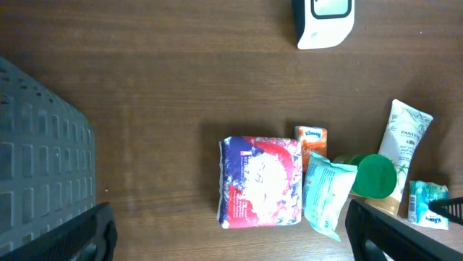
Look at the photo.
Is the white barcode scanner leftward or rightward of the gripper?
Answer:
Right.
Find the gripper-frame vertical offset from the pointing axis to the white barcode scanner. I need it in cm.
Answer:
Up by 7.1cm.
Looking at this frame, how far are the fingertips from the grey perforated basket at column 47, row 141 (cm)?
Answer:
24.5cm.
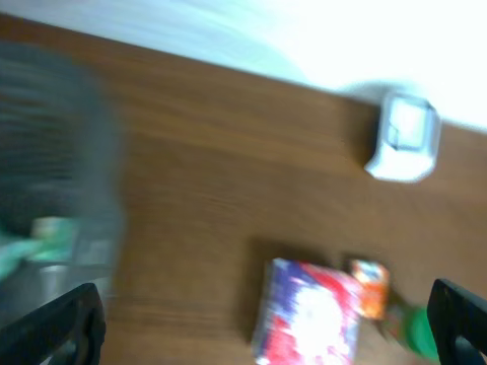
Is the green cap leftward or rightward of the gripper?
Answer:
Right.
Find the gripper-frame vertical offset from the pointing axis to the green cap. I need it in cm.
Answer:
Down by 29.3cm.
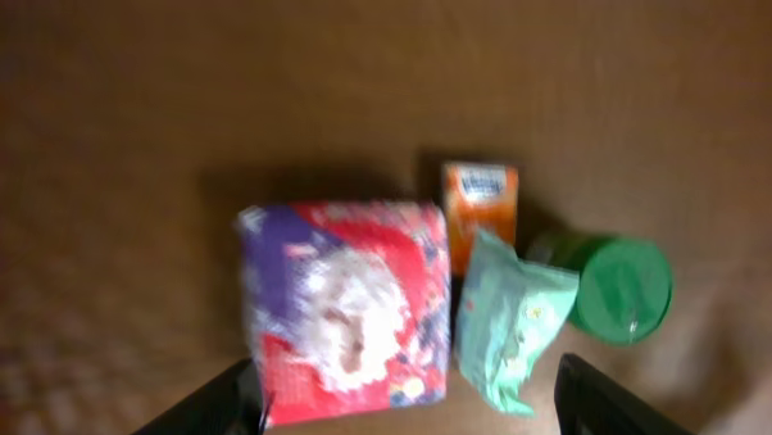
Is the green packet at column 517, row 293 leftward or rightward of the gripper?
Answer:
Right.
